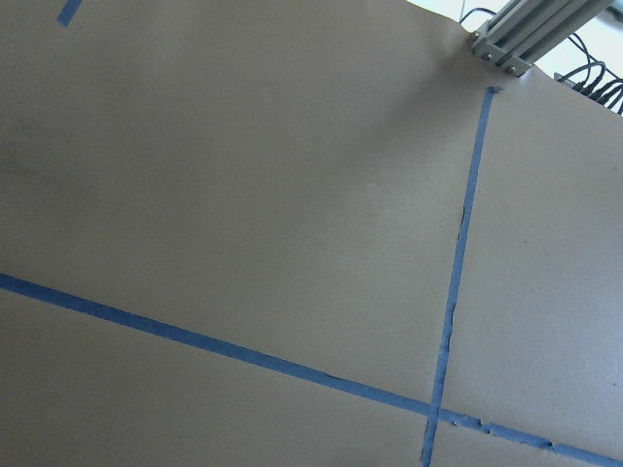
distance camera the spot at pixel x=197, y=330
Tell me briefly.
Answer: Approximately 34.4 cm.
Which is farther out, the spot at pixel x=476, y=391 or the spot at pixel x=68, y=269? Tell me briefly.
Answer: The spot at pixel x=476, y=391, by depth.
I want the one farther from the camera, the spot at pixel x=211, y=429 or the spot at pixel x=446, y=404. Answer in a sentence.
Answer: I think the spot at pixel x=446, y=404.
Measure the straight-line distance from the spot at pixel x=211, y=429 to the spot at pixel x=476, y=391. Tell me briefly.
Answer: Just about 23.3 cm.
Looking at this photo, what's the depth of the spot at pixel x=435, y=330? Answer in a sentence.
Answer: The depth is 40.7 cm.
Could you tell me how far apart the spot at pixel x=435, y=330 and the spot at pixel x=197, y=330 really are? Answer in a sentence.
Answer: It comes to 20.9 cm.
